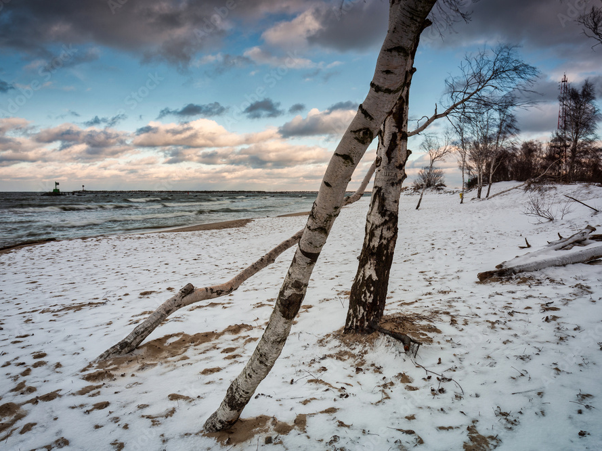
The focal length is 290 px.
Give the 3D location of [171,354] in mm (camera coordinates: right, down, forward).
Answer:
(-1715, 1716, 3788)

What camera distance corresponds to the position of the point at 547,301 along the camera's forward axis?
3.89m

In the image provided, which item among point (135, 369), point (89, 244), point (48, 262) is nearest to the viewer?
point (135, 369)

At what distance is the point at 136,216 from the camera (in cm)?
2671

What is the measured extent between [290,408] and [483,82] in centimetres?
580

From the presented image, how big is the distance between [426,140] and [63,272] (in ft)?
65.1

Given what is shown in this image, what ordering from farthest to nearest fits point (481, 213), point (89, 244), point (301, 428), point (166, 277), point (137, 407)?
point (481, 213) → point (89, 244) → point (166, 277) → point (137, 407) → point (301, 428)

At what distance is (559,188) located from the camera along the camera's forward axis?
694 inches

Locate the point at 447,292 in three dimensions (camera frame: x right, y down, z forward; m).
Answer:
(2.52, 1.15, 4.89)

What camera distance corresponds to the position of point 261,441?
224 centimetres

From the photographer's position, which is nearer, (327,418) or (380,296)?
(327,418)

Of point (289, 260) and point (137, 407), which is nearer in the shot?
point (137, 407)

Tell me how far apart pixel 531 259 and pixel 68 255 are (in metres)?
14.5

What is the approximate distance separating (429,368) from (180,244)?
11.8 metres

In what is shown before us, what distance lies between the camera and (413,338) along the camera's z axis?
327 cm

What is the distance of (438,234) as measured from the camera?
35.7ft

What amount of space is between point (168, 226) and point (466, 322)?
20775 mm

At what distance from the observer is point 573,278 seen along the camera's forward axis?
14.8ft

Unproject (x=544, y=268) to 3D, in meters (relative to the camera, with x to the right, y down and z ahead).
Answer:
(4.28, 0.76, 5.00)

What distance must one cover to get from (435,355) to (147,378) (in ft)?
10.5

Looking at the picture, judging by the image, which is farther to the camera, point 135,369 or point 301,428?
point 135,369

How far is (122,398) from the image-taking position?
2.95m

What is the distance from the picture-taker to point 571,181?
79.0ft
